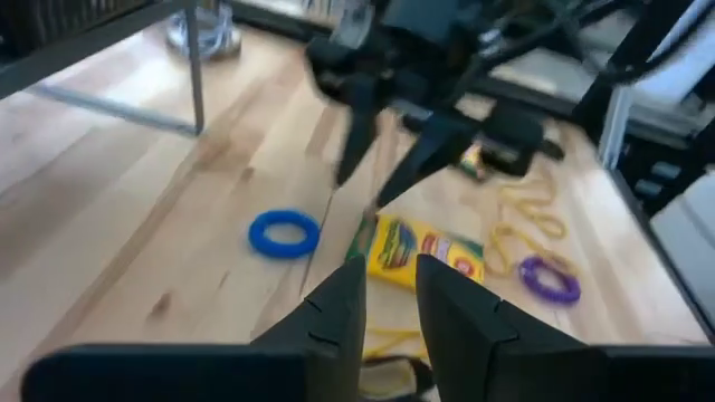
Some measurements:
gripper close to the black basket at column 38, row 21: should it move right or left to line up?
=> Left.
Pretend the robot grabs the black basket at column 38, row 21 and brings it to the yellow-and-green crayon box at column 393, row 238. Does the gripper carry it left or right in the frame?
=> Right.
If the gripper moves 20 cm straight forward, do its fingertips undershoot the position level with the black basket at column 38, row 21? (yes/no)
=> No.
